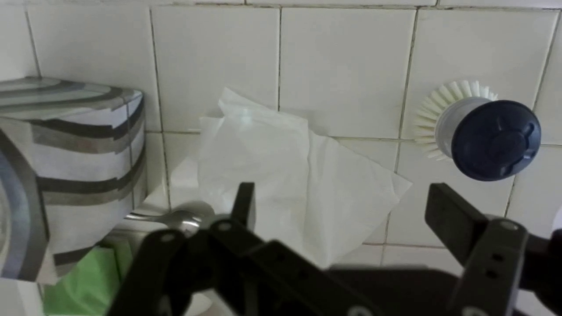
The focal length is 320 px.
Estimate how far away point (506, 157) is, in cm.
21.6
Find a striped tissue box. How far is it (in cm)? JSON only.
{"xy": [84, 175], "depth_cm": 22.5}
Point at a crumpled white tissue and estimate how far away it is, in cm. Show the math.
Pixel: (272, 158)
Endpoints: (201, 133), (376, 229)
Size in pixels = √((376 - 201)² + (229 - 133)²) = 200 px
Actual size ≈ 19.8 cm
Distance = focal length · actual size / size in pixels = 320 · 19.8 / 200 = 31.7 cm
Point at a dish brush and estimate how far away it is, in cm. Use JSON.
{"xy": [496, 140], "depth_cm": 21.4}
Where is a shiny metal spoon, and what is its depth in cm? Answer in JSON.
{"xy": [186, 219], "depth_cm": 32.5}
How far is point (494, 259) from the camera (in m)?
0.09
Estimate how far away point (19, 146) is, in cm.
18.0
